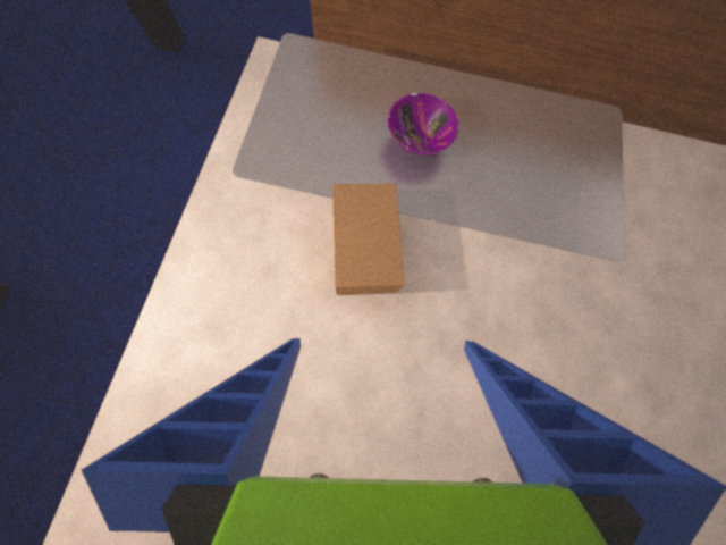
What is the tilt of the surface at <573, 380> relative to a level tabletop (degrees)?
0 degrees.

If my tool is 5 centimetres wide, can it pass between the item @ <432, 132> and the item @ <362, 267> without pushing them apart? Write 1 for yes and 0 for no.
1

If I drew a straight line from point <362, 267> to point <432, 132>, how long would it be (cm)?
31 centimetres.

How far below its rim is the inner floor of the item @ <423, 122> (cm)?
4 centimetres.

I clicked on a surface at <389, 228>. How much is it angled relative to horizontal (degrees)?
0 degrees.

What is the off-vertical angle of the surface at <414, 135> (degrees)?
89 degrees.

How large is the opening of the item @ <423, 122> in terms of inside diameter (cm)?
12 centimetres.

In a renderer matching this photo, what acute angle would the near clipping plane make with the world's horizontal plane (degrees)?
14 degrees.

